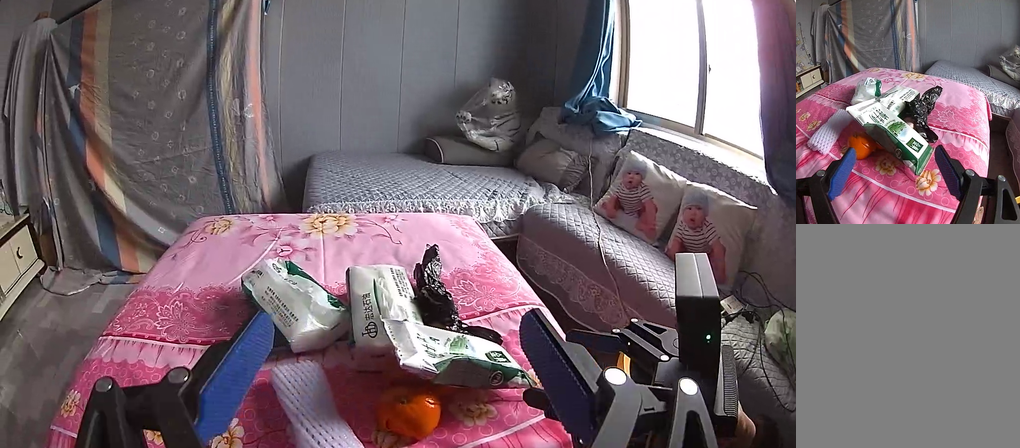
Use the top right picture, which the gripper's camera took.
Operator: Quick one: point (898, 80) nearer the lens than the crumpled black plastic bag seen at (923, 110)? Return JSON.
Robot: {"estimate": false}
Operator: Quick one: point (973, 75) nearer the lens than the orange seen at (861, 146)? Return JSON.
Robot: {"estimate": false}
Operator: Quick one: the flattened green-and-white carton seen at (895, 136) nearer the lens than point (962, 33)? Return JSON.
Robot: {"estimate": true}
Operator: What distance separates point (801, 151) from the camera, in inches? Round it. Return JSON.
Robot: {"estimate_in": 8}
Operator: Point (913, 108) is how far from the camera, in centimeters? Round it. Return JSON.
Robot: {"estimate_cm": 27}
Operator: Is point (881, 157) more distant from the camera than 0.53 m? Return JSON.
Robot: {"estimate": false}
